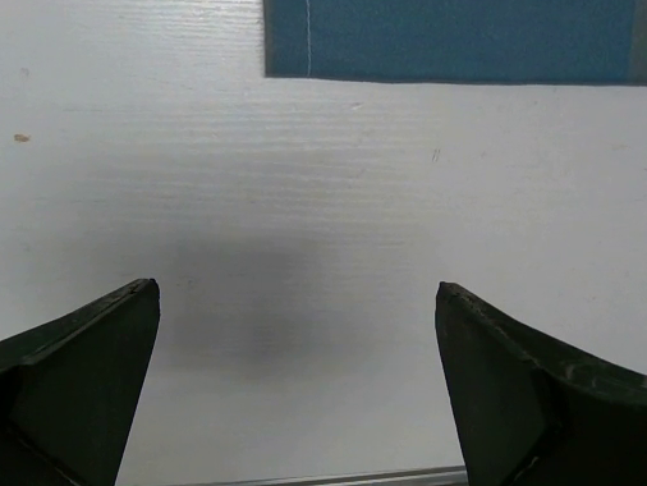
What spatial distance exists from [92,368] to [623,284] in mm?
300

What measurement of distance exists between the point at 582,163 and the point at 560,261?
5.7 centimetres

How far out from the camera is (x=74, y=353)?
0.098 metres

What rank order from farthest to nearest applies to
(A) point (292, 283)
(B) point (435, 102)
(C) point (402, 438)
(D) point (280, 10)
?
(C) point (402, 438)
(A) point (292, 283)
(B) point (435, 102)
(D) point (280, 10)

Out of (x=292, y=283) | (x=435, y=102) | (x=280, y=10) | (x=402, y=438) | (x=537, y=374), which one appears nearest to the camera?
(x=537, y=374)

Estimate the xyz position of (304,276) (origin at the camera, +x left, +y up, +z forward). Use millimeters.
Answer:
(10, -18, 269)

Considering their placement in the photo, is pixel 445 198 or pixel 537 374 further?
pixel 445 198

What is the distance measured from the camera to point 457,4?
0.233 m

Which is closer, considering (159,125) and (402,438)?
(159,125)

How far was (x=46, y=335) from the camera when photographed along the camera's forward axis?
0.098 meters

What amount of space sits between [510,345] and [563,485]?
26 millimetres

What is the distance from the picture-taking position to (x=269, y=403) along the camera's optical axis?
0.959ft

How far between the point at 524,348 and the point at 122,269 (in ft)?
0.698

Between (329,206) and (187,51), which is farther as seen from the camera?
(329,206)

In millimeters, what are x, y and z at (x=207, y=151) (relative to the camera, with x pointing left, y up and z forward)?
(56, 44, 241)

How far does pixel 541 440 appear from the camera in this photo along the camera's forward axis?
3.17 inches

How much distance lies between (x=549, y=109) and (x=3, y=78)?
26.2 cm

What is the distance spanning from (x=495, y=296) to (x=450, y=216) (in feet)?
0.190

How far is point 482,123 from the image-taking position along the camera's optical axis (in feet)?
0.839

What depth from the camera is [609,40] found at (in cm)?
24.9

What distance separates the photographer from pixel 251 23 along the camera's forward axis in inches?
8.85

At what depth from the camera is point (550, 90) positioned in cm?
25.5

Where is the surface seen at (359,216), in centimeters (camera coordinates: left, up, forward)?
(-1.9, 1.4, 26.3)
